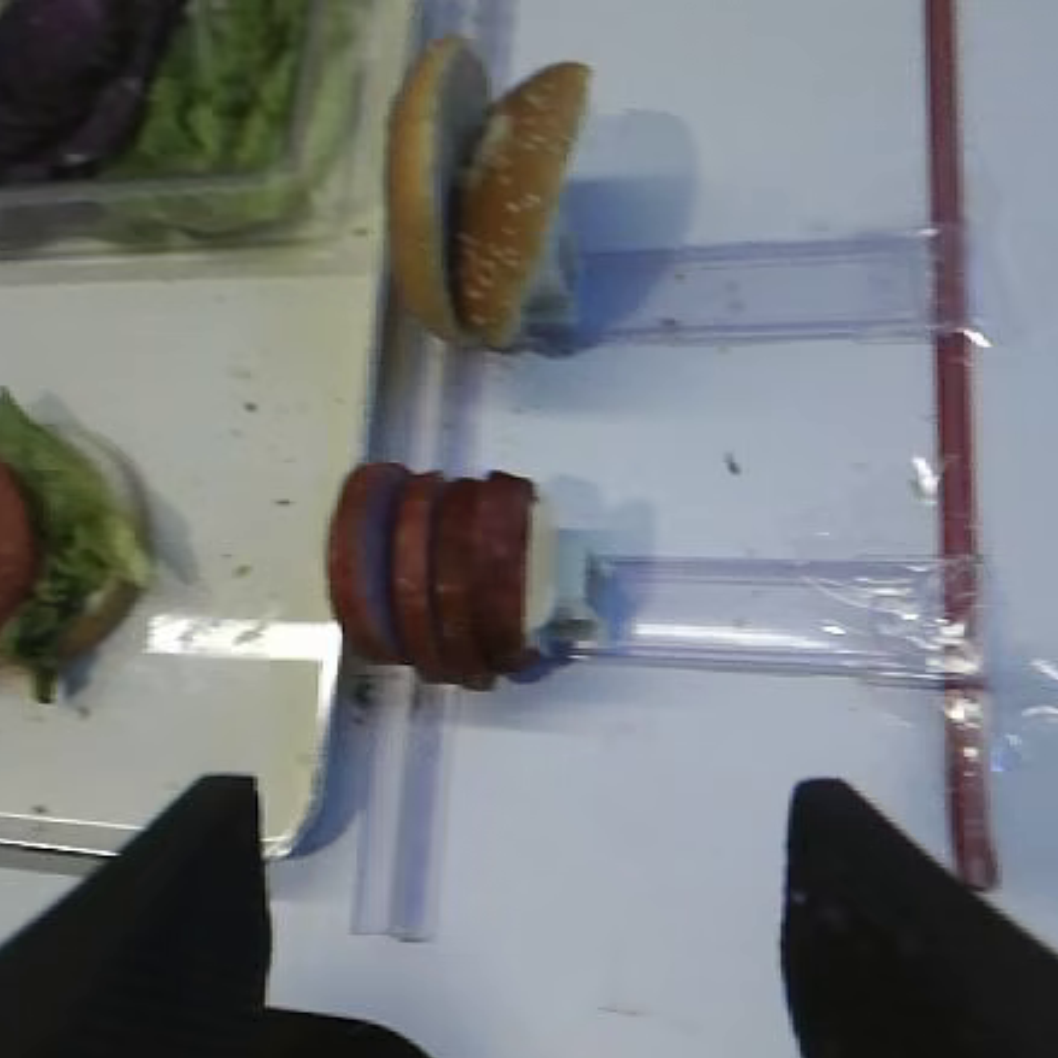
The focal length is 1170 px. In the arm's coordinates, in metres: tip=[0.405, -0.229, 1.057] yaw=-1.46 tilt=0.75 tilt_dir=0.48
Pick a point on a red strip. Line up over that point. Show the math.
Red strip: pixel (945, 181)
Spot straight below the gripper: (794, 905)
Offset right in the image ≈ 0.065 m
Offset up in the image ≈ 0.233 m
Image right, in the arm's axes = (cos(yaw), sin(yaw)) = (cos(-1.46), sin(-1.46)) = (0.111, -0.994)
Image up, in the arm's axes = (-sin(yaw), cos(yaw)) = (0.994, 0.111)
Move = offset right · image right + offset up · image up = 0.065 · (0.111, -0.994) + 0.233 · (0.994, 0.111) = (0.239, -0.039) m
Target = tip + move = (0.405, -0.229) + (0.239, -0.039) = (0.644, -0.268) m
Distance to move = √(0.239² + (-0.039)²) = 0.242 m
Lined up before moving (within 0.02 m)? 0.242 ≥ 0.02, so no
